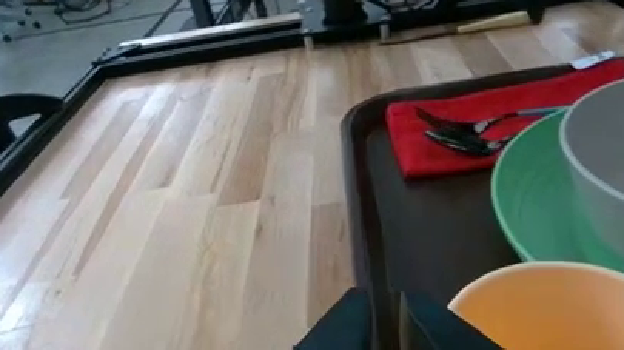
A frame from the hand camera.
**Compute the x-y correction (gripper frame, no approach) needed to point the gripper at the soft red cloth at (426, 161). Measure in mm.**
Right by 56mm, down by 34mm

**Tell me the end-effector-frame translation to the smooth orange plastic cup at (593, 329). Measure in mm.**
Right by 84mm, down by 45mm, forward by 68mm

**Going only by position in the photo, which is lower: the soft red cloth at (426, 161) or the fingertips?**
The fingertips

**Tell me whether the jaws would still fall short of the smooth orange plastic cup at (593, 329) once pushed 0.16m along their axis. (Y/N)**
N

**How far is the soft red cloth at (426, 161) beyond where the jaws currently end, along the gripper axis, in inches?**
12.3in

